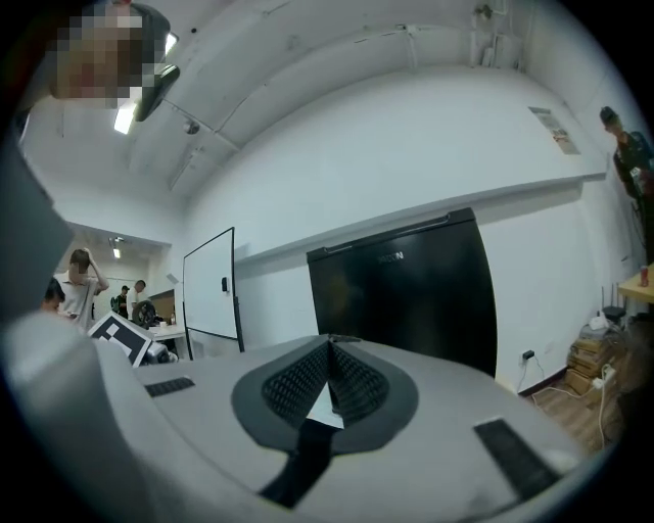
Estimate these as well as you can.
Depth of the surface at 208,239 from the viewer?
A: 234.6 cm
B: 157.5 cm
B
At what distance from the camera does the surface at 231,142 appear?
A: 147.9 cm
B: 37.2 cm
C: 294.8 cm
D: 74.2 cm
A
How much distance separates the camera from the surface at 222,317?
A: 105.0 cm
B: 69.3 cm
A
